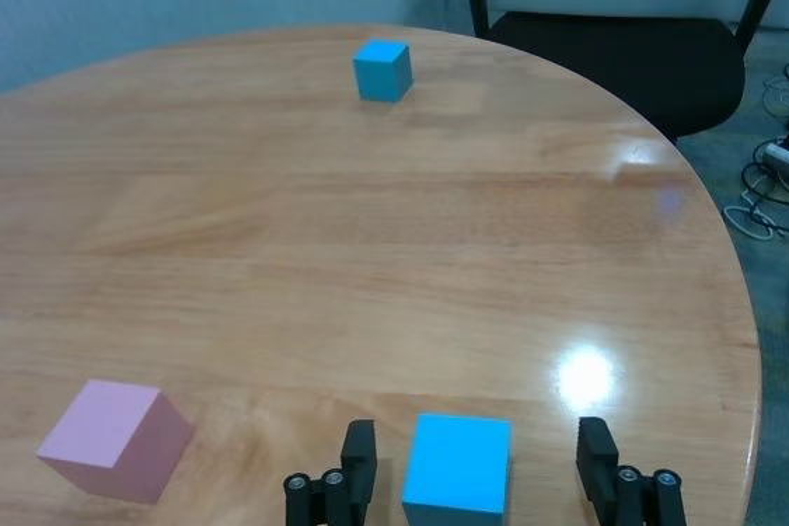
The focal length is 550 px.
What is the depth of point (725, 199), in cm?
147.7
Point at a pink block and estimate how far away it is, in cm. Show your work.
Location: (119, 438)
Opposite edges: (67, 408), (173, 469)
Size in the image = √((173 - 67)² + (469 - 408)²) = 122 px
Actual size ≈ 4.2 cm
Distance = focal length × actual size / size in the image = 550 × 4.2 / 122 = 18.9 cm
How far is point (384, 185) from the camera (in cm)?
31.9
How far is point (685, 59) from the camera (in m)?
1.095
